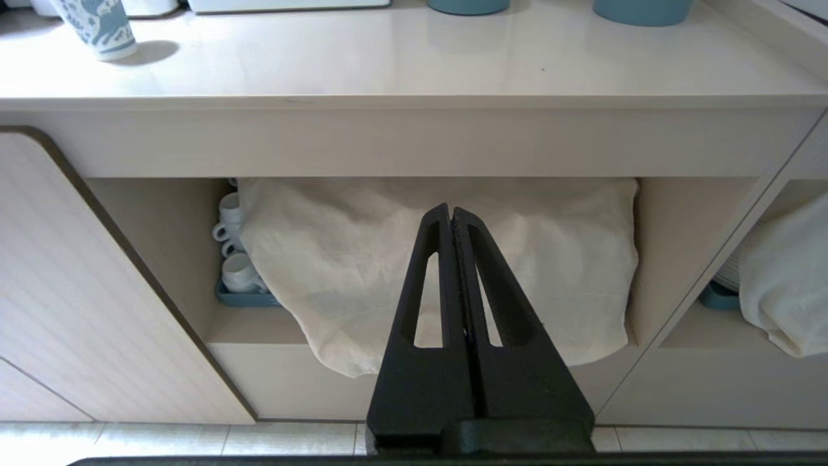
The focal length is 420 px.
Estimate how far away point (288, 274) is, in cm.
76.1
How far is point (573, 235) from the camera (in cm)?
70.9
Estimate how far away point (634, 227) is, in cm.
74.8
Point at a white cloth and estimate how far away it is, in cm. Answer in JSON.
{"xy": [783, 261], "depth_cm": 68.7}
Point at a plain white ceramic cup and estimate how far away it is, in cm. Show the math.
Position in the image: (240, 276)
Edge pixels: (227, 257), (249, 292)
Size in the image = sqrt((249 - 227)**2 + (292 - 257)**2) = 41 px
Physical size ~ 8.1 cm
Distance from the camera = focal length * physical size / size in the image = 420 * 8.1 / 41 = 83.0 cm
